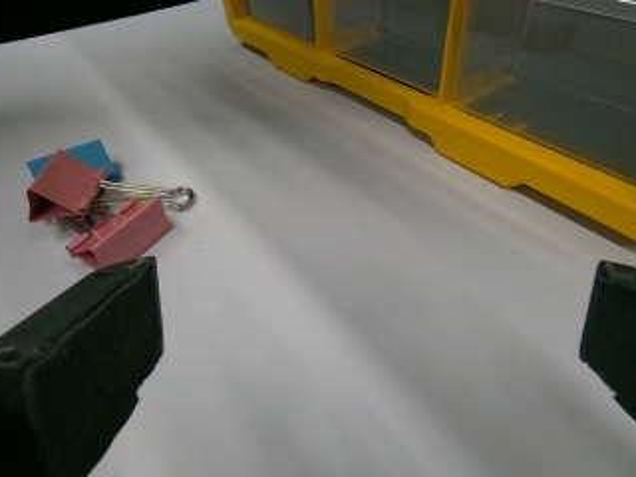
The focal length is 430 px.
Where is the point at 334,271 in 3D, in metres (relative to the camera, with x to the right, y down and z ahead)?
(0.008, 0.015, 0.196)

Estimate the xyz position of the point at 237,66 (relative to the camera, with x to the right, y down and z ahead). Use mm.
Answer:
(-71, -151, 381)

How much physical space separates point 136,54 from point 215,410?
391mm

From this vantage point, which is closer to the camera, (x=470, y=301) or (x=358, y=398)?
(x=358, y=398)

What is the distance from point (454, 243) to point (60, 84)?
370mm

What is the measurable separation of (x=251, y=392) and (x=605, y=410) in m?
0.12

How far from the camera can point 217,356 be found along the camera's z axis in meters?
0.17

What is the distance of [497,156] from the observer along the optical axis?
0.733ft

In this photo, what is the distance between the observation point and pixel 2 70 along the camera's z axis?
0.42m

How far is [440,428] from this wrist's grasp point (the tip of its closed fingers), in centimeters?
7.0

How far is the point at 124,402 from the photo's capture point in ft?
0.24

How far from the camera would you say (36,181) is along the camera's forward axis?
0.21 meters

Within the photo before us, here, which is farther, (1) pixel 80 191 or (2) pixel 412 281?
(1) pixel 80 191

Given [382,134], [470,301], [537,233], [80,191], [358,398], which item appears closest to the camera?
[358,398]

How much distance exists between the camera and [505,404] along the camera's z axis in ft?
0.48

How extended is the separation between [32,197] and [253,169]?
11.4 cm

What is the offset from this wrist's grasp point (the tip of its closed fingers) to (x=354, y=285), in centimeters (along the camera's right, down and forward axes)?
(0.5, 1.4, 7.7)

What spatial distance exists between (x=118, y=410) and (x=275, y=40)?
1.125ft

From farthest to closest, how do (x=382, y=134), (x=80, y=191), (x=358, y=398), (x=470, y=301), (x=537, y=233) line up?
(x=382, y=134), (x=80, y=191), (x=537, y=233), (x=470, y=301), (x=358, y=398)

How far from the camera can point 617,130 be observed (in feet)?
0.60

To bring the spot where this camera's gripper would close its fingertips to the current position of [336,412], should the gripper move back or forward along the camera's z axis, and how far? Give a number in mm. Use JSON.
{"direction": "forward", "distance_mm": 36}

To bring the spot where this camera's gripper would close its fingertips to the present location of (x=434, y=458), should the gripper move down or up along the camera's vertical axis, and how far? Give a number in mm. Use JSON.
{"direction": "down", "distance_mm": 63}

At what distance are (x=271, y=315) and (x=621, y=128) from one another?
17.0 centimetres

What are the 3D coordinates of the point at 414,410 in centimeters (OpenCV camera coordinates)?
(3.3, 5.9, 14.7)

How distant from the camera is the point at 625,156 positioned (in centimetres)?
18.6

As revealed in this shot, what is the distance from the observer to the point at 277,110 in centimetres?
31.5

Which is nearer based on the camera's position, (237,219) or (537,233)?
(537,233)
